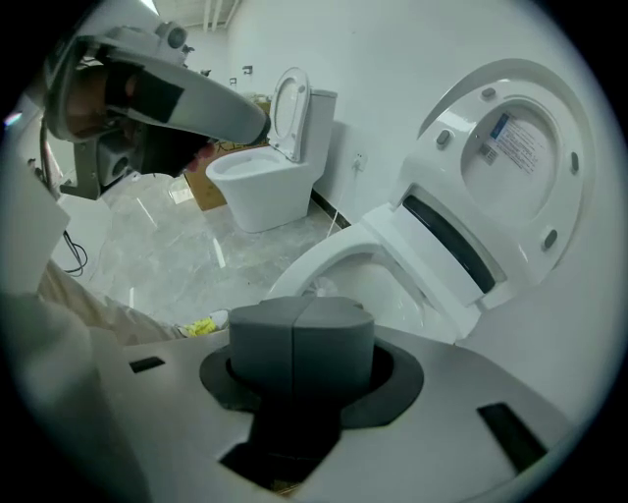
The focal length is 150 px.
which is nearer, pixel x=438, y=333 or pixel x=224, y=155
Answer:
pixel x=438, y=333
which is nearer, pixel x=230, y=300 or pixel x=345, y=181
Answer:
pixel x=230, y=300
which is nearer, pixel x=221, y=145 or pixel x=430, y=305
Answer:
pixel x=430, y=305
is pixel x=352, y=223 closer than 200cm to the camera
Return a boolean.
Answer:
True
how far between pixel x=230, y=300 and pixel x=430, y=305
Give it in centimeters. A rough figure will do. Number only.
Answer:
77
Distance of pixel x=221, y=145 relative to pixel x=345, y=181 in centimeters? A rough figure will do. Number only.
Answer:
80
